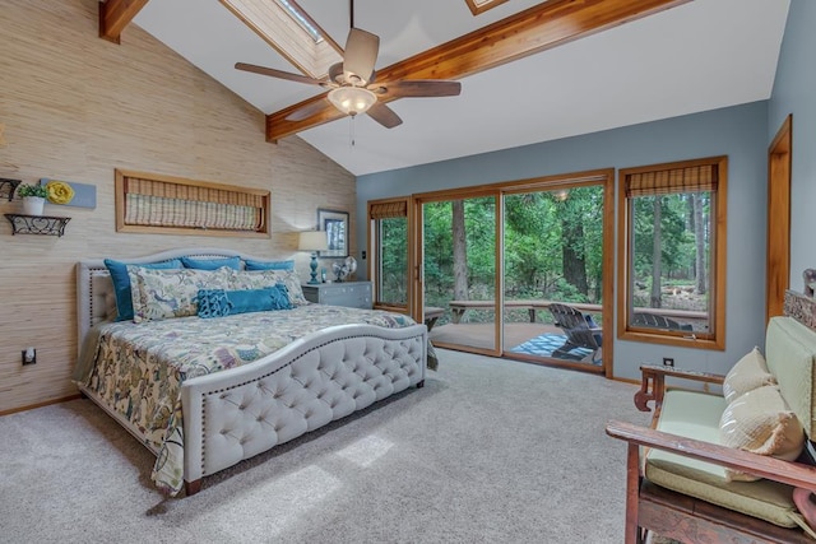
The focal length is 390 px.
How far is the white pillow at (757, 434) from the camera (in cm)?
129.7
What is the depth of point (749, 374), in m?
1.794
